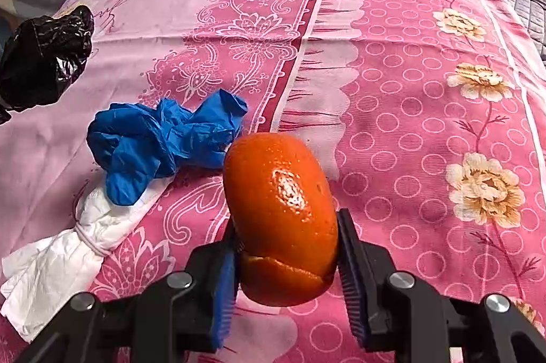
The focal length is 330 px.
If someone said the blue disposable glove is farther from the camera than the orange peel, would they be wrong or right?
right

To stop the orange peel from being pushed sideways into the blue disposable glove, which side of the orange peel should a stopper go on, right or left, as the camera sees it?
left

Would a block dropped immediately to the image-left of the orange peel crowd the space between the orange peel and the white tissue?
yes

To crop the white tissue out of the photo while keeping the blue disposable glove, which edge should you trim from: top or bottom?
bottom

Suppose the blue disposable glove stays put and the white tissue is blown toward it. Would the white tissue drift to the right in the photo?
yes

